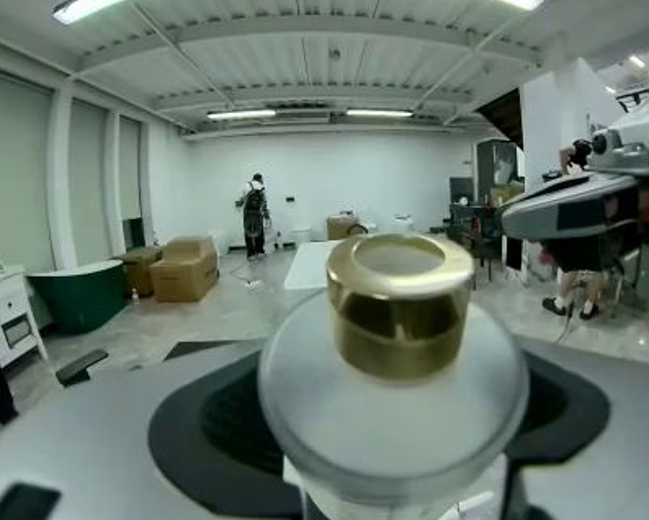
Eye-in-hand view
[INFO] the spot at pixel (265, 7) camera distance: 65 inches
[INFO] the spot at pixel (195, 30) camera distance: 72 inches
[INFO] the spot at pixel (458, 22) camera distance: 62 inches
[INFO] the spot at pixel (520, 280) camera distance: 94 inches
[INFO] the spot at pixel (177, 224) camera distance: 200 inches
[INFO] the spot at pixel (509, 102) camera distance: 120 inches
